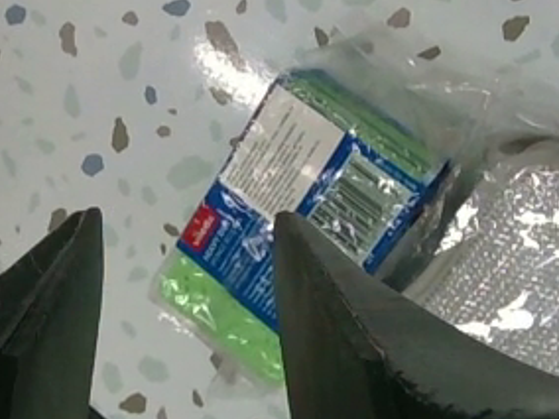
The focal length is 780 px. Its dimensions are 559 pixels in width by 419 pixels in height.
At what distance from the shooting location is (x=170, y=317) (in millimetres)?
433

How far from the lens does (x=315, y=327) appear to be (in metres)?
0.101

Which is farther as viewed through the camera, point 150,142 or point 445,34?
point 150,142

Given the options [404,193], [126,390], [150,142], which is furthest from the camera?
[126,390]

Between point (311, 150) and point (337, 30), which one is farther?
point (337, 30)

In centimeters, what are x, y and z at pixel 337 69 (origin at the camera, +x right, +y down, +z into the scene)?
(2.7, -6.6, 36.6)

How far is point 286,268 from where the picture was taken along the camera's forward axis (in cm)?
12.9

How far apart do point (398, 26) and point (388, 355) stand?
289 mm

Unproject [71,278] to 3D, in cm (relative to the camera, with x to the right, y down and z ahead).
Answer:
(-3.0, 1.0, 11.1)

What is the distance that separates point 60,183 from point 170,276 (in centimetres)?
12.7

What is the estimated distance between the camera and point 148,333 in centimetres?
44.1

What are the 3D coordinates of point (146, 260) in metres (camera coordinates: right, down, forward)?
(-0.075, 0.028, 0.432)

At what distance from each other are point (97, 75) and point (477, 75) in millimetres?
201

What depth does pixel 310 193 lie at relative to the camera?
1.039 feet

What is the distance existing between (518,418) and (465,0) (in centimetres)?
31.5

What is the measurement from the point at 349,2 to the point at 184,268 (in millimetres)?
144

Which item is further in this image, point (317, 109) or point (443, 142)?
point (443, 142)

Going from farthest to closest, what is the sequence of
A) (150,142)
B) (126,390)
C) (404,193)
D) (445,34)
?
(126,390), (150,142), (445,34), (404,193)

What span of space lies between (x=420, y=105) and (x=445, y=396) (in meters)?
0.297

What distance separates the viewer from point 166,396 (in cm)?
44.5

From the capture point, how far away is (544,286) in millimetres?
295

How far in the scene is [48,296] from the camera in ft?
0.322

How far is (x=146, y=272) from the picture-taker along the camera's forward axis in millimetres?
434
